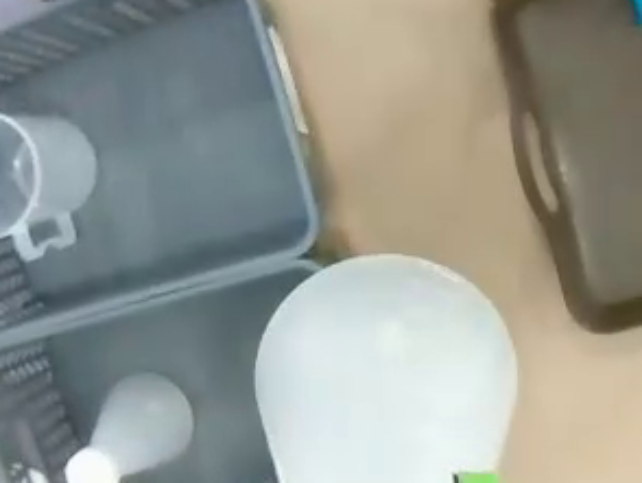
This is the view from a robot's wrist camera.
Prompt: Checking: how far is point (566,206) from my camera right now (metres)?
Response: approximately 0.613 meters

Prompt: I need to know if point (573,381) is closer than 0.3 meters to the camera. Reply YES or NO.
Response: NO

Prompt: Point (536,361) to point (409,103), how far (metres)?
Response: approximately 0.235 meters

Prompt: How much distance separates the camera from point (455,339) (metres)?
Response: approximately 0.220 meters

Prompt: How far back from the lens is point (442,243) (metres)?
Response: approximately 0.637 meters

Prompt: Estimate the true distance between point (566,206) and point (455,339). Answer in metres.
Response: approximately 0.428 meters

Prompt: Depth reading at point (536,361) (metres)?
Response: approximately 0.636 meters

